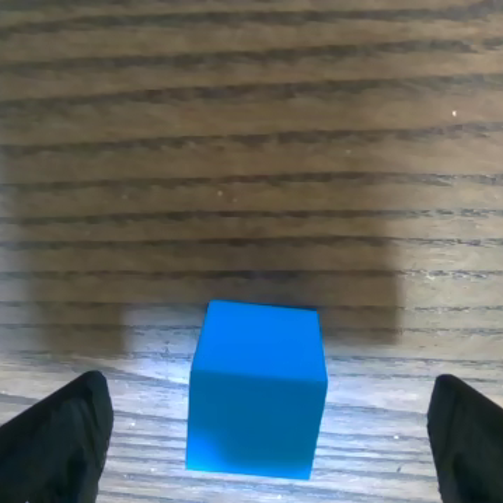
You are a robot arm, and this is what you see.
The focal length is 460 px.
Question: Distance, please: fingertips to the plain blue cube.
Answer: Looks like 1.2 cm.

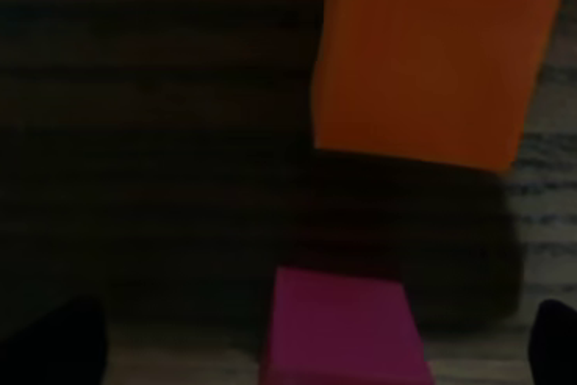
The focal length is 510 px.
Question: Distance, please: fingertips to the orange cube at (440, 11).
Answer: Looks like 6.5 cm.

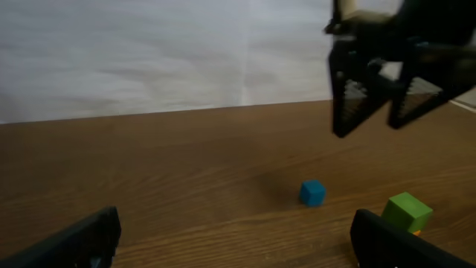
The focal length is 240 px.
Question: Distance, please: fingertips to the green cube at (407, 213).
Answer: Looks like 22.5 cm.

